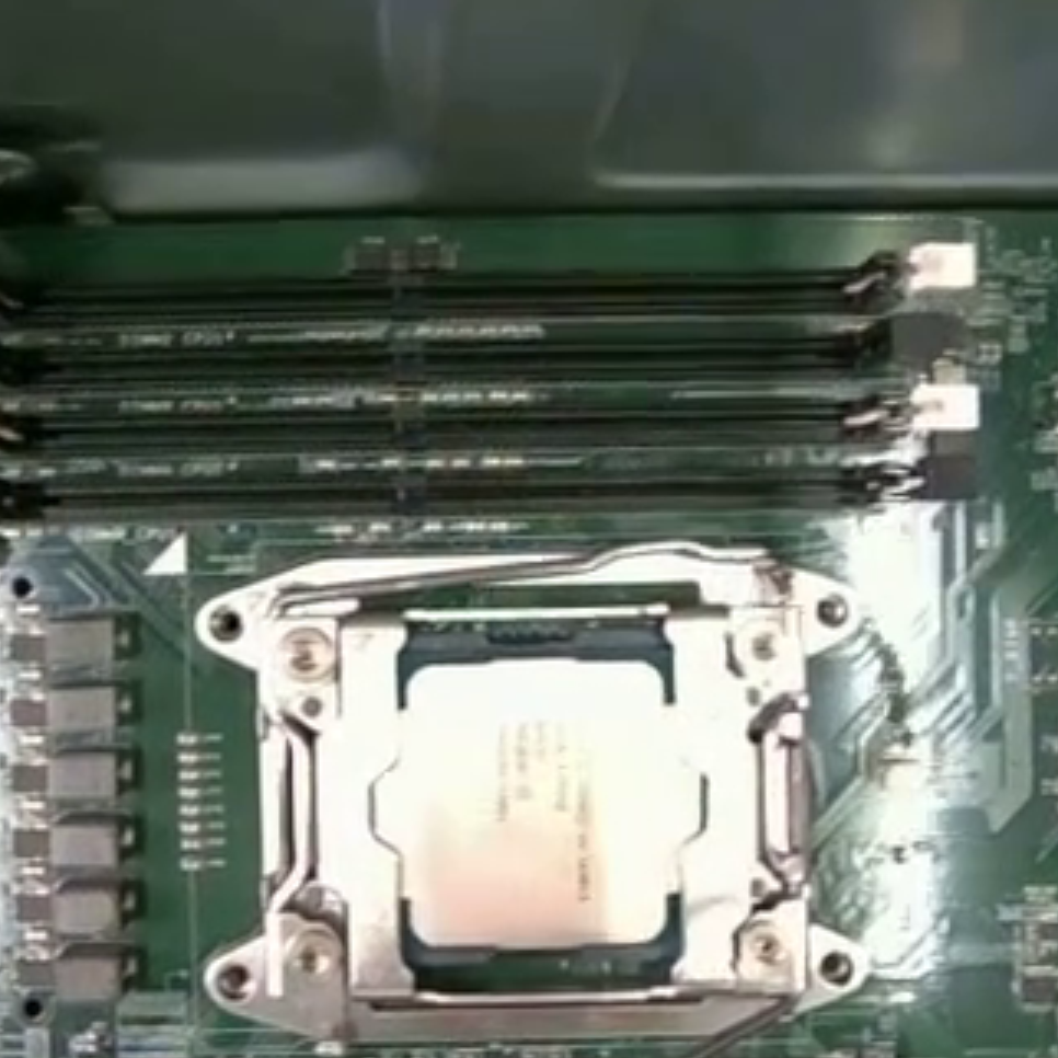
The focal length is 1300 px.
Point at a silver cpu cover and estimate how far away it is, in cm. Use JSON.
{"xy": [537, 770], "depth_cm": 19.6}
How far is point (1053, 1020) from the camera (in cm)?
20.5
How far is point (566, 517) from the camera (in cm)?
20.3
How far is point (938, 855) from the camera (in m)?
0.205
